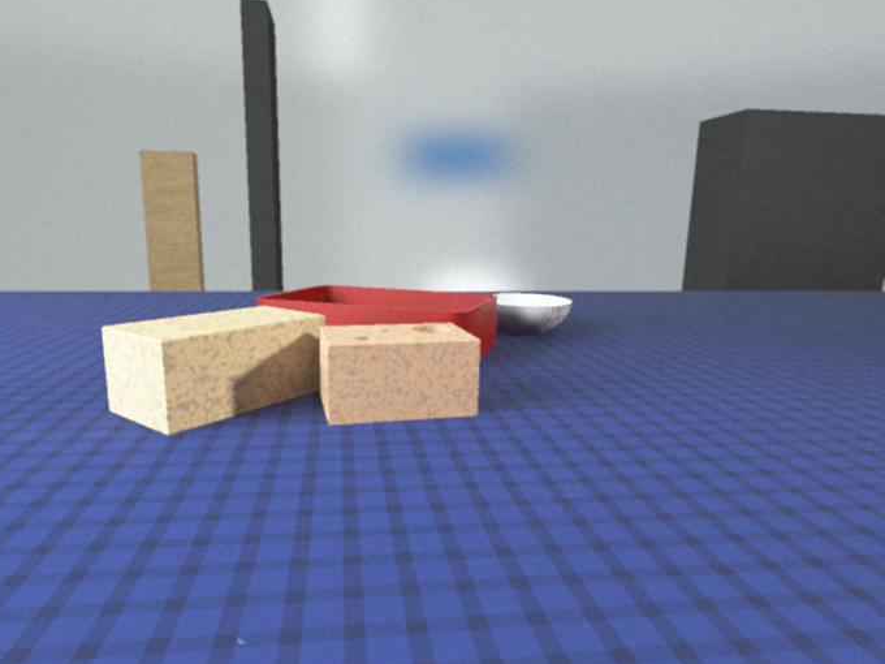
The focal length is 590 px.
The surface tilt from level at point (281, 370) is 90 deg.
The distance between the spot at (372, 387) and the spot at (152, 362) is 98 mm.
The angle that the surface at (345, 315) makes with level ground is 90 deg.
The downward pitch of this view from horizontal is 11 deg.
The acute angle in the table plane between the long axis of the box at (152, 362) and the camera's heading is 35 deg.
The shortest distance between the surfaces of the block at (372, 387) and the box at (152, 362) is 7 mm.
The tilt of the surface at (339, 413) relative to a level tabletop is 90 deg.
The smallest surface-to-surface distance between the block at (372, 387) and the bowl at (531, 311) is 156 mm.
